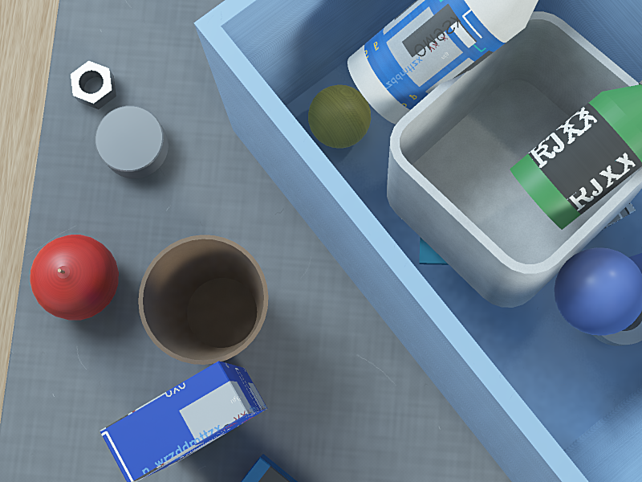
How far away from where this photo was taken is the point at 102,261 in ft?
2.214

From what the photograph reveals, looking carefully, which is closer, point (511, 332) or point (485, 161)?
point (485, 161)

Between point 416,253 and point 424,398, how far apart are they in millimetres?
117

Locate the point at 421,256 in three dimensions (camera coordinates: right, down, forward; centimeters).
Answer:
(7.2, 1.1, 62.8)

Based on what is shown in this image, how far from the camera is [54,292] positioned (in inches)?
26.08

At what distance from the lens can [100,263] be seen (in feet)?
2.209

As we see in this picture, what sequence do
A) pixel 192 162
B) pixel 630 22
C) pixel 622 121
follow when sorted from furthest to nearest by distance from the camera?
pixel 192 162
pixel 630 22
pixel 622 121

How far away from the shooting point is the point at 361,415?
0.703 meters

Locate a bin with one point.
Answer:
(481,153)

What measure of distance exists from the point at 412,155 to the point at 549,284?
0.596 feet

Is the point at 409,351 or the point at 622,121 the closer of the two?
the point at 622,121

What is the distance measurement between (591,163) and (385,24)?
270mm

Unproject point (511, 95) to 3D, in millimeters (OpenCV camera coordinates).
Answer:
(140, -107, 652)

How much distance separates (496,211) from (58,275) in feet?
1.069

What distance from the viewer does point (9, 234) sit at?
4.816 feet

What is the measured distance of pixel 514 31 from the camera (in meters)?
0.547

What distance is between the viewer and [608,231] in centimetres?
72.3

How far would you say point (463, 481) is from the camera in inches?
27.31
